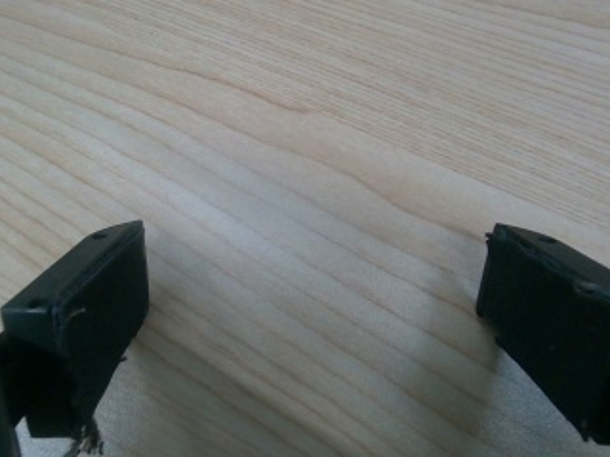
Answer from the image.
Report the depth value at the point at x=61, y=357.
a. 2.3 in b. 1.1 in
a. 2.3 in

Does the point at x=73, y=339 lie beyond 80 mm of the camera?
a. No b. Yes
a. No

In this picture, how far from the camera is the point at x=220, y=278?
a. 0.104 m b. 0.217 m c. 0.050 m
a. 0.104 m

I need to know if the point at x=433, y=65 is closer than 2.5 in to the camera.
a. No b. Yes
a. No

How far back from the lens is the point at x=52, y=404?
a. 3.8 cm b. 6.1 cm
b. 6.1 cm

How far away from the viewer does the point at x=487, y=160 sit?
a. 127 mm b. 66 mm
a. 127 mm

